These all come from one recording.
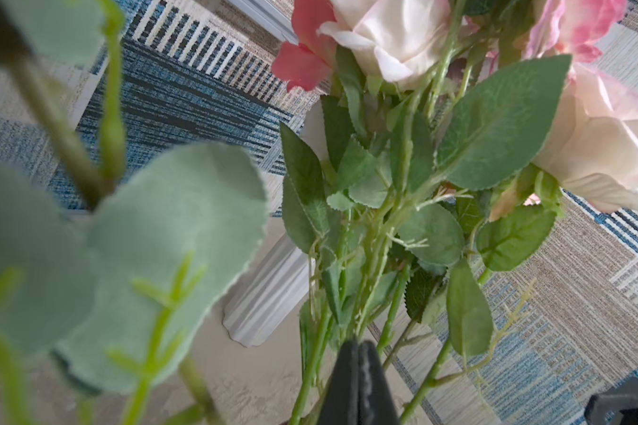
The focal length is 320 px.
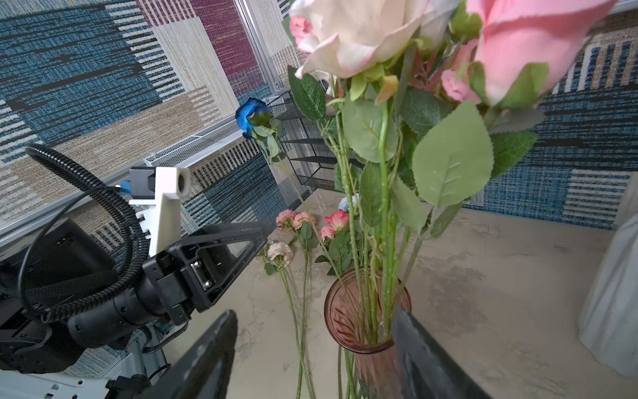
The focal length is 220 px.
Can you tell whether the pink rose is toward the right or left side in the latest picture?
right

